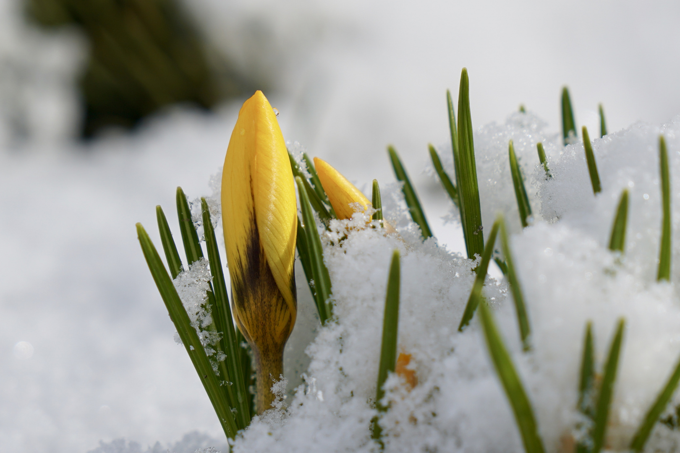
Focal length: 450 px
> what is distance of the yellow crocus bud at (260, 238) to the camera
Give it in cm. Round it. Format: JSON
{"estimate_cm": 7}
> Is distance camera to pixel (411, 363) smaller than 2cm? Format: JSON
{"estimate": false}
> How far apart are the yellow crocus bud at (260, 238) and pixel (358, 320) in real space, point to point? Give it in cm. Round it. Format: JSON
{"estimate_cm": 2}
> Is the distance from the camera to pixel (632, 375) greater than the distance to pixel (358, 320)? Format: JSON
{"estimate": false}
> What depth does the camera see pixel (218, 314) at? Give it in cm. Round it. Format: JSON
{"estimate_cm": 8}
